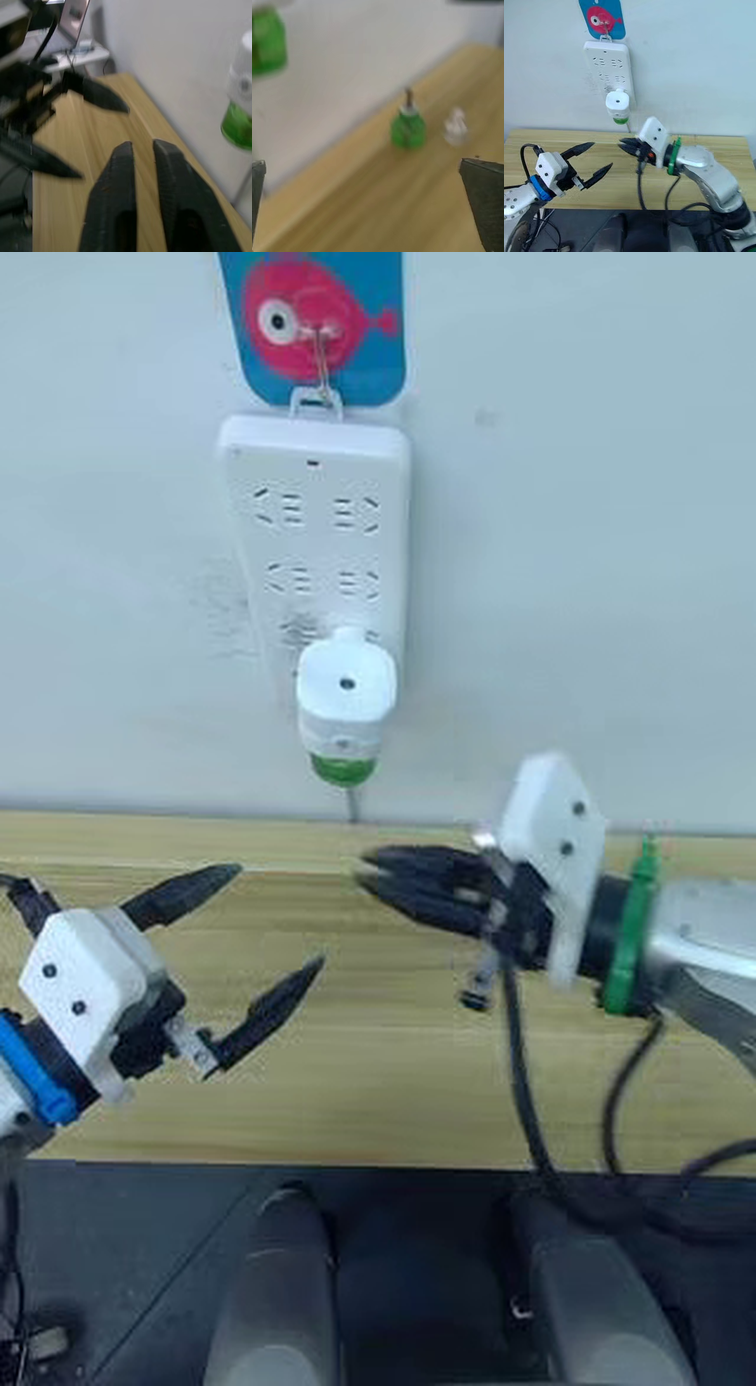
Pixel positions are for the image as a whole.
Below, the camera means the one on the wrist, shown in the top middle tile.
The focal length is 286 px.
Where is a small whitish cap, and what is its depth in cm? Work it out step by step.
Location: (455, 126)
Edges: (445, 126), (466, 126)
Apparent size = 466 - 445 = 21 px
True size ≈ 2.6 cm
Distance = focal length × true size / apparent size = 286 × 2.6 / 21 = 35.4 cm
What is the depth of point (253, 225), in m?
0.084
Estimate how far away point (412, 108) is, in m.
0.338
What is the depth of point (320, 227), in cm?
29.1
